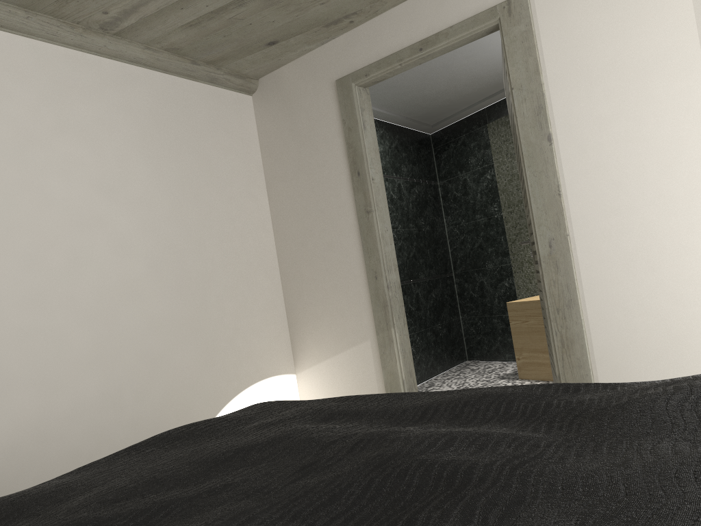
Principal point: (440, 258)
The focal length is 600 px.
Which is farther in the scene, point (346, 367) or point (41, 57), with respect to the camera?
point (346, 367)

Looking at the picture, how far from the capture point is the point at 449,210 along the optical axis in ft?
23.7

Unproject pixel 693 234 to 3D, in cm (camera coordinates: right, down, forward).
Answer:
(122, -12, 288)

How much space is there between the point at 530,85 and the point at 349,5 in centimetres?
126

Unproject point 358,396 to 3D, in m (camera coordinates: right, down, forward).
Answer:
(-0.25, 0.41, 1.79)

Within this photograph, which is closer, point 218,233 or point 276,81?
point 218,233

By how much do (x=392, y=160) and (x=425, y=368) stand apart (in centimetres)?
225

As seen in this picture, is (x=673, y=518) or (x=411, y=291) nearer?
(x=673, y=518)

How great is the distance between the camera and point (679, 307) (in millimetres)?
2931

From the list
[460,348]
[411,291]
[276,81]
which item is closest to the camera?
[276,81]

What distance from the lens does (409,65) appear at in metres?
3.74

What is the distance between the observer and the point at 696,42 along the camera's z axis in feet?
9.30

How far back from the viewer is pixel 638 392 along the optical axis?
50.2 inches

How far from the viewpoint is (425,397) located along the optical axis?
1.63 meters

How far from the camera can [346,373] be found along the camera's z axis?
425 centimetres

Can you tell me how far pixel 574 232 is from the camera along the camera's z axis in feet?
10.3

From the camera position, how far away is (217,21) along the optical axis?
3.55 meters

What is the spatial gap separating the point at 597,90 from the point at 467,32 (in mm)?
863

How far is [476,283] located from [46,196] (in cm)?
461

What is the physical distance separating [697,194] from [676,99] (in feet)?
1.53

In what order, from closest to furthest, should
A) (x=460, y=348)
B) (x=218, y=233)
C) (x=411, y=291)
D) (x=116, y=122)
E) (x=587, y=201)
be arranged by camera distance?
(x=587, y=201)
(x=116, y=122)
(x=218, y=233)
(x=411, y=291)
(x=460, y=348)

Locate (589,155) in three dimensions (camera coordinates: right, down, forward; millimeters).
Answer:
(772, -533, 3086)

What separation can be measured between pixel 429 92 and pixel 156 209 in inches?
115
